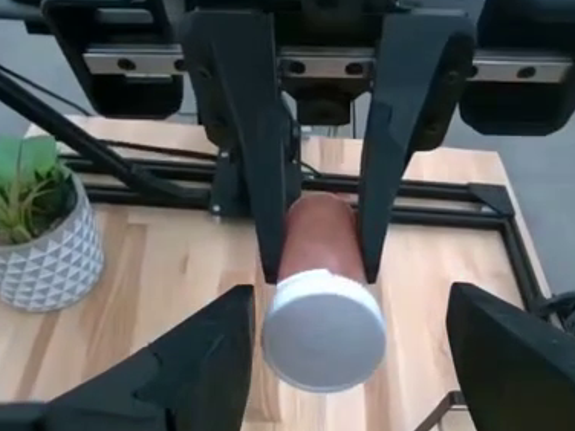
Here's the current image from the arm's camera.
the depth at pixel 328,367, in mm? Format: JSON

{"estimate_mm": 111}

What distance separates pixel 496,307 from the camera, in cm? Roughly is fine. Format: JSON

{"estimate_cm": 9}

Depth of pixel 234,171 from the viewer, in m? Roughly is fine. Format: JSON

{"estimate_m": 0.73}

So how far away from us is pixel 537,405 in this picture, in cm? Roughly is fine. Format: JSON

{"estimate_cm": 7}

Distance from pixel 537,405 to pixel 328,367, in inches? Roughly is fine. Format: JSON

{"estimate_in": 2}

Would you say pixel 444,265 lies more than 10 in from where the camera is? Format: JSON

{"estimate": true}

